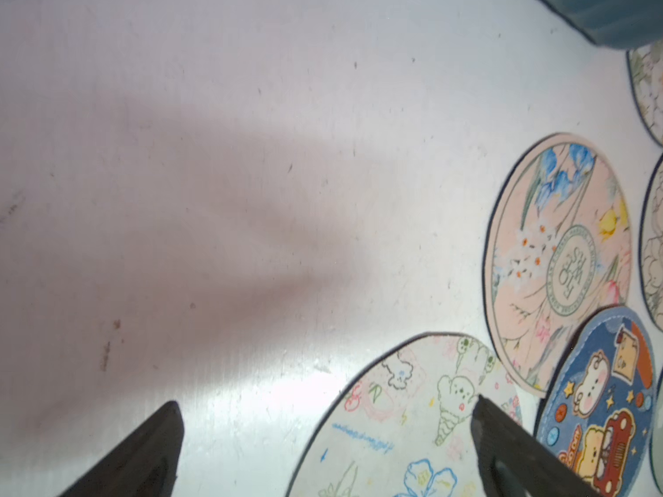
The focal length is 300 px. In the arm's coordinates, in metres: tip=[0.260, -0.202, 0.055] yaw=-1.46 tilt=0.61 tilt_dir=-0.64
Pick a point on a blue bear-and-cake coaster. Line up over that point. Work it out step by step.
Blue bear-and-cake coaster: pixel (594, 427)
Where the gripper would land: (282, 366)
Offset right in the picture ~ 0.262 m
Offset up in the picture ~ -0.093 m
Picture right, in the arm's axes = (cos(yaw), sin(yaw)) = (cos(-1.46), sin(-1.46)) = (0.111, -0.994)
Picture up, in the arm's axes = (-sin(yaw), cos(yaw)) = (0.994, 0.111)
Move = offset right * picture right + offset up * picture up = 0.262 * (0.111, -0.994) + (-0.093) * (0.994, 0.111) = (-0.063, -0.271) m
Goal = tip + move = (0.260, -0.202) + (-0.063, -0.271) = (0.197, -0.473) m
Length of the move = sqrt((-0.063)**2 + (-0.271)**2) = 0.278 m
Lined up before the move (within 0.02 m)? 0.278 >= 0.02, so no
